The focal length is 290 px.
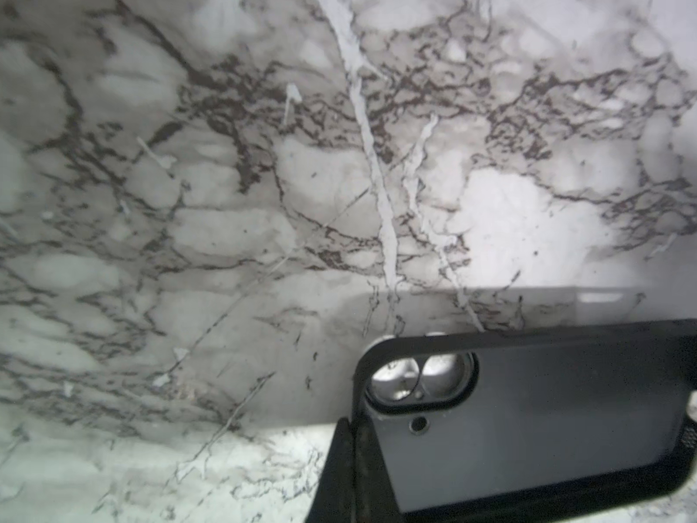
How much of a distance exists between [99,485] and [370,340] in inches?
3.76

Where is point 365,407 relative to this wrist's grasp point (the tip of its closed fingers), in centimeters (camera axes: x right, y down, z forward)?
(0.6, -0.8, 0.4)

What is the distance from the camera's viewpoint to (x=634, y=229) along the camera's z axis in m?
0.110

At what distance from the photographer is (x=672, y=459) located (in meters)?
0.129

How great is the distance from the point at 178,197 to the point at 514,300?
11.4 centimetres

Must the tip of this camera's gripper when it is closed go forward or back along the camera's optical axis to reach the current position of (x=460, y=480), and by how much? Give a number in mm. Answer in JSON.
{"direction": "forward", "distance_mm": 20}

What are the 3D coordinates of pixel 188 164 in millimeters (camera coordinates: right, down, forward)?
(-43, -24, 79)

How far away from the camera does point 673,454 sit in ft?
0.423

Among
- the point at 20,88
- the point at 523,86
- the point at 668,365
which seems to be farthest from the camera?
the point at 668,365

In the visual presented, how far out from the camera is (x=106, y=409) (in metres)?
0.086

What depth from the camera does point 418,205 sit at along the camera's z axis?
0.093 m

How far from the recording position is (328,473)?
68mm

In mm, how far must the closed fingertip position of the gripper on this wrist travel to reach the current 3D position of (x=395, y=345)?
32

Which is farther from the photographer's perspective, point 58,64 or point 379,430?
point 379,430

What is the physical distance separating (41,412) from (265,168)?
3.61 inches

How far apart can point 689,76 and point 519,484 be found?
0.507 feet

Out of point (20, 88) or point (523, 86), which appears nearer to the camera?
point (20, 88)

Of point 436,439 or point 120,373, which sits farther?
point 436,439

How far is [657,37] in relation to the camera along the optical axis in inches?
3.83

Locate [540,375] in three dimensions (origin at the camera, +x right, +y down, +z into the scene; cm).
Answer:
(7.2, 4.0, 10.8)

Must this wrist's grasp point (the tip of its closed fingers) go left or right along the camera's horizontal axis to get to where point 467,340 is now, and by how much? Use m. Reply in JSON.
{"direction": "right", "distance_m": 0.041}

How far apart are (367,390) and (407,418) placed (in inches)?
0.71

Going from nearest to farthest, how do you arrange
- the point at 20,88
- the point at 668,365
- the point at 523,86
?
the point at 20,88 → the point at 523,86 → the point at 668,365

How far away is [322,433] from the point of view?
0.333 ft

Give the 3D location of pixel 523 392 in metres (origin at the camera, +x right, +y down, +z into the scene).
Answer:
(0.065, 0.046, 0.108)

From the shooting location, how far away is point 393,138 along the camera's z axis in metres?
0.087

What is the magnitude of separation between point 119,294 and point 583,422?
0.563ft
